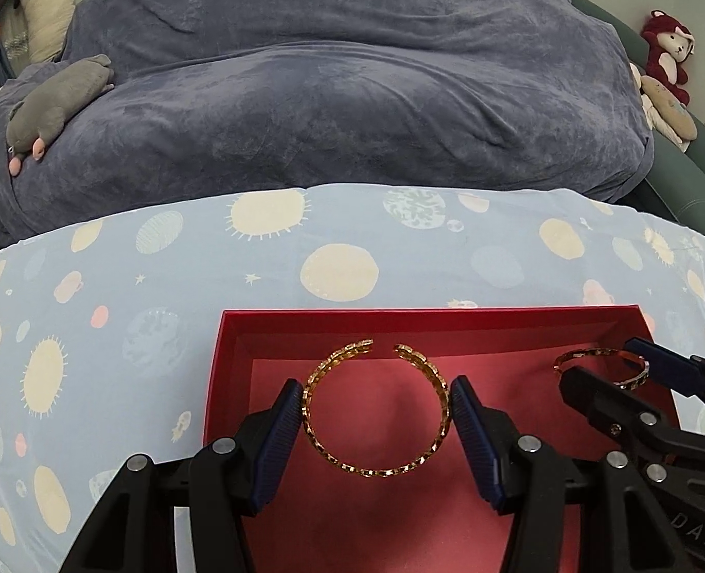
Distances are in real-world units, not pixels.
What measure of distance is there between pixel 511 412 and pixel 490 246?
0.419 feet

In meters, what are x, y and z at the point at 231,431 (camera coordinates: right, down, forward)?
(-0.055, 0.064, 0.125)

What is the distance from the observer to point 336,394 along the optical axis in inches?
6.20

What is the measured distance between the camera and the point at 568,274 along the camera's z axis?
0.704 feet

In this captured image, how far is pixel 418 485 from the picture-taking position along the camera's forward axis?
0.131 m

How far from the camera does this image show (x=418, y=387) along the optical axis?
16.1 cm

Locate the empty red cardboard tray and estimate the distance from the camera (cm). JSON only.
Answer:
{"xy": [230, 378], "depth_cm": 13.1}

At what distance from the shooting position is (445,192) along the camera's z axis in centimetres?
25.9

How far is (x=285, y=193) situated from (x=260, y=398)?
0.168m

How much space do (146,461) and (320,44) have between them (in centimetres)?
96.2

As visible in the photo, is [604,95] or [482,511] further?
[604,95]

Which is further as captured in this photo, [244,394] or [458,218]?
[458,218]

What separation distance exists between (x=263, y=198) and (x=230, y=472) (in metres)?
0.222

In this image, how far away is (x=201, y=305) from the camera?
0.618ft

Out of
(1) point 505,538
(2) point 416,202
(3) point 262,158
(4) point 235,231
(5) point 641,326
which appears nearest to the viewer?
(1) point 505,538

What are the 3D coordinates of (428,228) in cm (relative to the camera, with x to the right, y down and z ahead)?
(5.8, -4.5, 23.5)

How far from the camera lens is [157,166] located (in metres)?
0.553

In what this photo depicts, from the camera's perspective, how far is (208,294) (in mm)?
193

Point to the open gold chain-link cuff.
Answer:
(374, 468)
